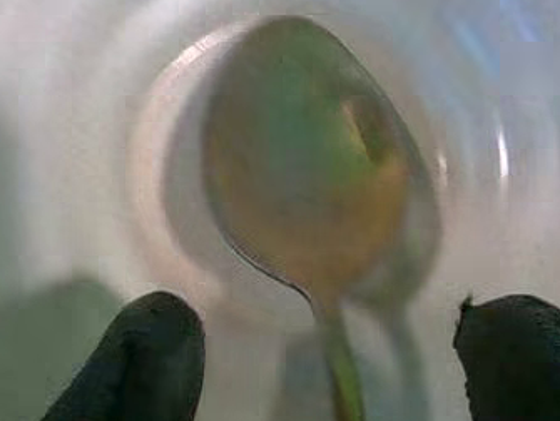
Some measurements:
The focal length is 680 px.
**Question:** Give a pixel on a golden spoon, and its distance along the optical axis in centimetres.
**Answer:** (x=313, y=159), 14 cm

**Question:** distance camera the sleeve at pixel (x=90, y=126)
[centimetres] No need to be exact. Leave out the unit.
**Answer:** can't see any sleeve

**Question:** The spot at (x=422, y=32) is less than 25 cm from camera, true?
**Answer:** yes

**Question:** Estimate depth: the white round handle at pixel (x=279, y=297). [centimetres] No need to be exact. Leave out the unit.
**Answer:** no white round handle visible

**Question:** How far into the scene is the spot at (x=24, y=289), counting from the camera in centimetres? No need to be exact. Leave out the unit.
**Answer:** 12

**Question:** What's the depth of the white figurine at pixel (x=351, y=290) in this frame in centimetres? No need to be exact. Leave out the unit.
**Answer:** not in the image

